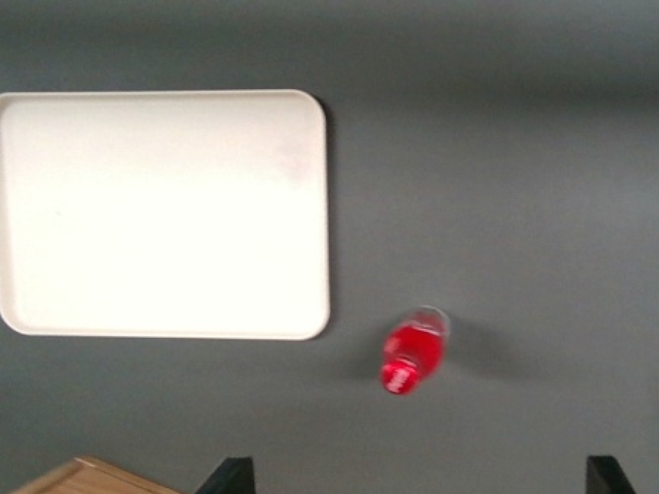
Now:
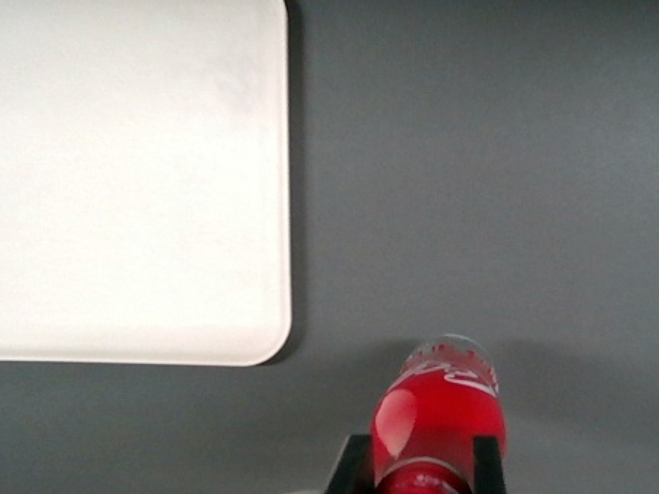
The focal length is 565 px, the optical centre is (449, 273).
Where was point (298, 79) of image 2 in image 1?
[332, 159]
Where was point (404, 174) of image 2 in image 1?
[399, 218]
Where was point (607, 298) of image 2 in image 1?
[529, 295]
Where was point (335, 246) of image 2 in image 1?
[356, 263]
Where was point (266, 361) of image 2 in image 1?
[313, 337]
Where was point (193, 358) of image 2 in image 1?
[267, 335]
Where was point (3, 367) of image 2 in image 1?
[148, 342]
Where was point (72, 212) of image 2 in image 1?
[191, 243]
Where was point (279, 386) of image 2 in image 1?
[322, 352]
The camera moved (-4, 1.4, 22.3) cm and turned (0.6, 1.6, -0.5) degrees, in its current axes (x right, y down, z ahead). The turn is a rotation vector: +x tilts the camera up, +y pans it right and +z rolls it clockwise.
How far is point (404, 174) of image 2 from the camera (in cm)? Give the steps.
Match in image 1: (399, 218)
Lens distortion: small
With the camera's turn undone = (399, 218) rotated by (-0.6, -1.6, 0.5) degrees = (384, 223)
Parallax in y = 223 - 174 = 49 px
Pixels from centre = 223 - 273 = -50 px
Depth = (focal length * move down - pixels from centre * move ahead) / parallax = (565 * 1.4 - (-50) * 22.3) / 49 = (791 - (-1115)) / 49 = 1906 / 49 = 38.9 cm
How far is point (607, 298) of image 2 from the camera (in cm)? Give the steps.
Match in image 1: (529, 295)
Lens distortion: small
With the camera's turn undone = (529, 295) rotated by (-0.6, -1.6, 0.5) degrees = (513, 301)
Parallax in x = 513 - 607 = -94 px
Pixels from centre = 513 - 449 = 64 px
Depth = (focal length * move right - pixels from centre * move ahead) / parallax = (565 * (-4) - 64 * 22.3) / (-94) = (-2260 - 1427.2) / (-94) = -3687.2 / (-94) = 39.2 cm
